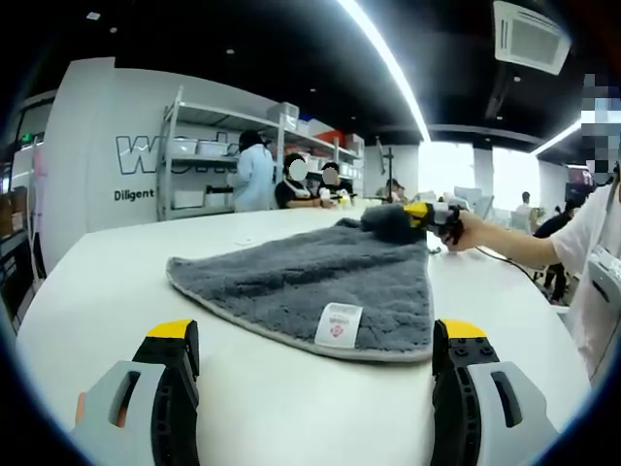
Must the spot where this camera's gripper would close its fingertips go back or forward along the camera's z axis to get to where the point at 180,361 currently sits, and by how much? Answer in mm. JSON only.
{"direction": "back", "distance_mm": 65}

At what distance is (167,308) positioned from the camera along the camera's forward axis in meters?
0.16

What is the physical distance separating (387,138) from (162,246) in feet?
19.71

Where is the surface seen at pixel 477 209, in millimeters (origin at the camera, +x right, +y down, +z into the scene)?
(1099, -163, 1058)

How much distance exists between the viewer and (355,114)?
12.677 feet

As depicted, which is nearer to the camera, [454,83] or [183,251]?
[183,251]

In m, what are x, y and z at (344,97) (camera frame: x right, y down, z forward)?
(0.561, -2.481, 3.153)

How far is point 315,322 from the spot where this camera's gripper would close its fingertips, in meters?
0.04

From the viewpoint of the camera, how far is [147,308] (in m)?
0.15

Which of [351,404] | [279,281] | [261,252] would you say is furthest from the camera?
[261,252]

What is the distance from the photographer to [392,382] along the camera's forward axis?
9.7cm

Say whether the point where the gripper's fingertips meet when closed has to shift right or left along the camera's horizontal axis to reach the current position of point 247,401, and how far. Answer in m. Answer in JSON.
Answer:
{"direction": "left", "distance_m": 0.035}

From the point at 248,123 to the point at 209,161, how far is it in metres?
0.76

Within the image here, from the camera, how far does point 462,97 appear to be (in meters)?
2.37

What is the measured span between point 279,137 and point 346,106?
193.1cm

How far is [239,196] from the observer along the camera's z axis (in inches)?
75.18

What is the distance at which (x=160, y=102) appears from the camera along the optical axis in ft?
5.18

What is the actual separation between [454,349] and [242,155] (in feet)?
6.72

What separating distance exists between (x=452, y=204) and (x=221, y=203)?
242.3cm

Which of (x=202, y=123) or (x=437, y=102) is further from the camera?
(x=437, y=102)

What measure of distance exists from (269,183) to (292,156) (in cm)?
38.7

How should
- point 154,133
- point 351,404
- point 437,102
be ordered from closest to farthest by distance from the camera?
point 351,404, point 154,133, point 437,102

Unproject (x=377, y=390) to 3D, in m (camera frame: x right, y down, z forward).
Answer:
(0.038, 0.094, 0.093)

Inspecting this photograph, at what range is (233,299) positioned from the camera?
185 millimetres

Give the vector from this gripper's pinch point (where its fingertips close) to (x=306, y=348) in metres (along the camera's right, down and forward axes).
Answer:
(-0.003, 0.032, 0.009)

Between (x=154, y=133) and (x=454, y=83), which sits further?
(x=454, y=83)

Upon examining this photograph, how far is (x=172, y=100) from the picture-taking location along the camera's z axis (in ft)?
5.59
